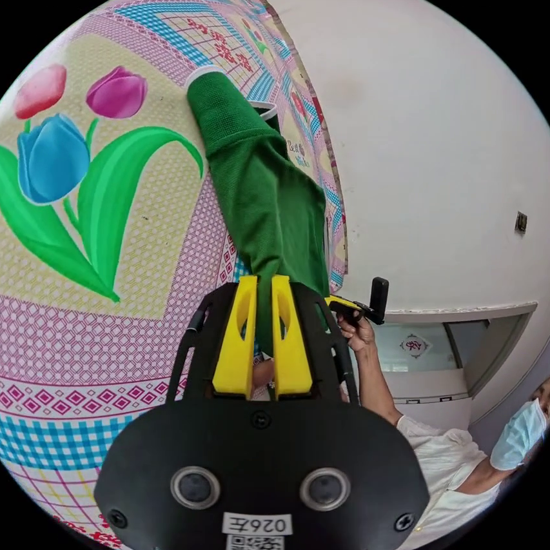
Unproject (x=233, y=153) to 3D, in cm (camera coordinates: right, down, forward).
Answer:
(-3.0, -9.2, 11.7)

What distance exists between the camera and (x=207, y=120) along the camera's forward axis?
0.347ft

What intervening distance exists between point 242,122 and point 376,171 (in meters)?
0.703

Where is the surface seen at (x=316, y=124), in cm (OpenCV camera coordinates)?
(16.9, -58.5, 55.9)

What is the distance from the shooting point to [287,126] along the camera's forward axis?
1.033ft

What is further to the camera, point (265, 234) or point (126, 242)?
point (265, 234)

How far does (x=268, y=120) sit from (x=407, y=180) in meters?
0.694

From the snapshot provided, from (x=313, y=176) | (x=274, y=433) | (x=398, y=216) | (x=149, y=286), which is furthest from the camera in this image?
(x=398, y=216)

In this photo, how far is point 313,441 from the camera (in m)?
0.039

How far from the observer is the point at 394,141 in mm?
502

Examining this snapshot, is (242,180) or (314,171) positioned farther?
(314,171)

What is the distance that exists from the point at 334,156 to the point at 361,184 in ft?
0.504

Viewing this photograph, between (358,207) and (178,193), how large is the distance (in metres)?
0.751

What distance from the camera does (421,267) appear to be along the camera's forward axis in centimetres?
68.2

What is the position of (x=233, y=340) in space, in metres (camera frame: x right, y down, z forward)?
(-0.019, 0.030, 0.078)

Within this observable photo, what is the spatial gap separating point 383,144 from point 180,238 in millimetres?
798

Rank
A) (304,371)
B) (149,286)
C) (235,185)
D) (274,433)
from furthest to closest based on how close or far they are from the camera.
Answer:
1. (235,185)
2. (149,286)
3. (304,371)
4. (274,433)

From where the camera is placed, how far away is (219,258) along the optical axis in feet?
0.484

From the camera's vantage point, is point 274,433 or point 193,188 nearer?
point 274,433

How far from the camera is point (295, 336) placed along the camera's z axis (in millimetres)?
81

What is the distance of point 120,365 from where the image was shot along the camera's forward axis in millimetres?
69

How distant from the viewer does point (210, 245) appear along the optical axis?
0.138 metres

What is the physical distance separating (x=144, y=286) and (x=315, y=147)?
705 millimetres
